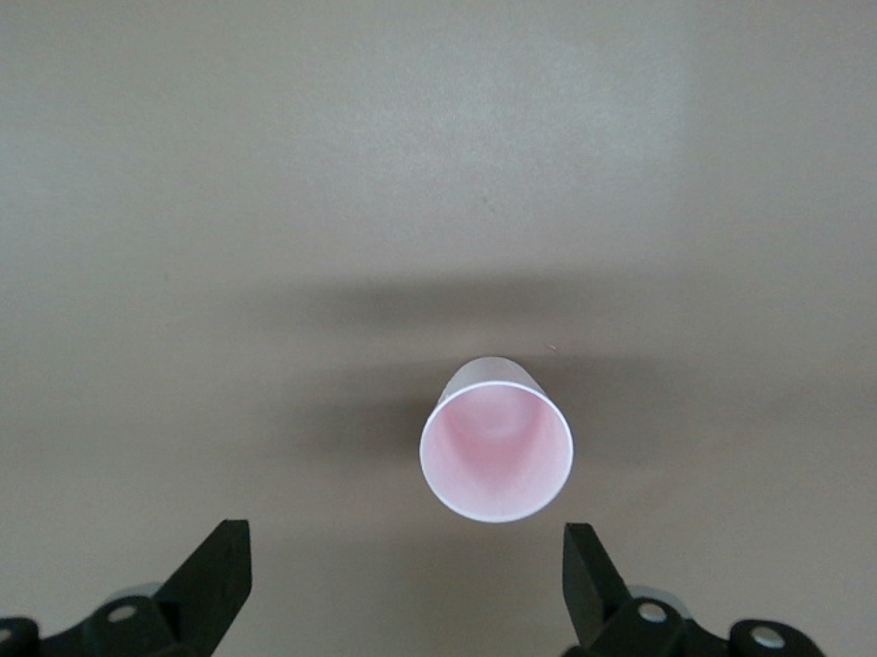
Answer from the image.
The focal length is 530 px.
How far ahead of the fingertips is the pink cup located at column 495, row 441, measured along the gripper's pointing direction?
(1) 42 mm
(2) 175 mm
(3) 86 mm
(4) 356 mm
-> 2
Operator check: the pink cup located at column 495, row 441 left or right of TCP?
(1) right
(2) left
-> 1
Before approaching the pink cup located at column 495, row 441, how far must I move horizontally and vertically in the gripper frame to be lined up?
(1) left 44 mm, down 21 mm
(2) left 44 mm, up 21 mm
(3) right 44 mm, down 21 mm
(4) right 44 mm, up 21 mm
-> 3
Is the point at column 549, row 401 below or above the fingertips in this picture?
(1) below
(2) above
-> 2
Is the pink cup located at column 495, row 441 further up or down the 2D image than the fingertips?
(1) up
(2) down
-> 1
